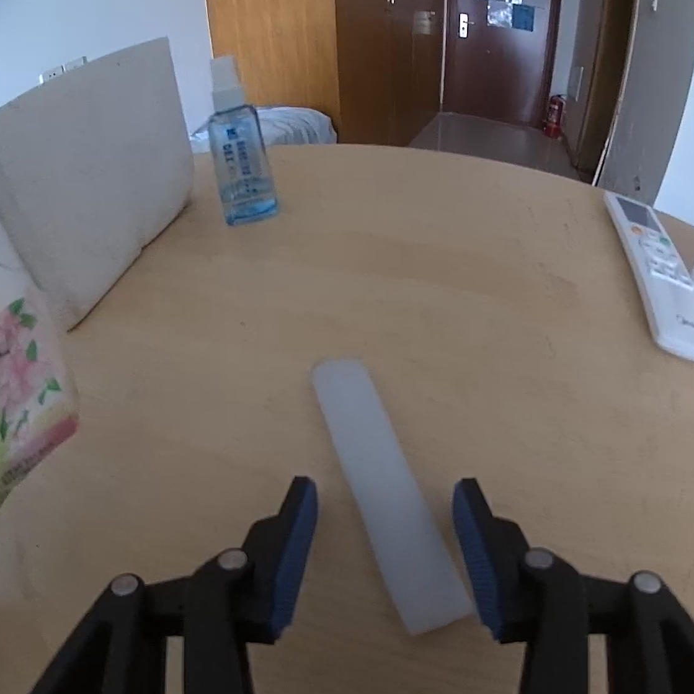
(1) When the white remote at [674, 312] is moved over to the long translucent white soft strip at [422, 581], does it end up farther from the camera or closer to it?
Solution: closer
(2) which way should the white remote at [674, 312] move sideways to be horizontally centered in the image? one word please.
Solution: left
(3) If the robot picked up the white remote at [674, 312], which horizontal direction would it need to carry it to reach the long translucent white soft strip at [422, 581]?
Solution: left
(4) width of the long translucent white soft strip at [422, 581] less than 2 inches?
Solution: yes
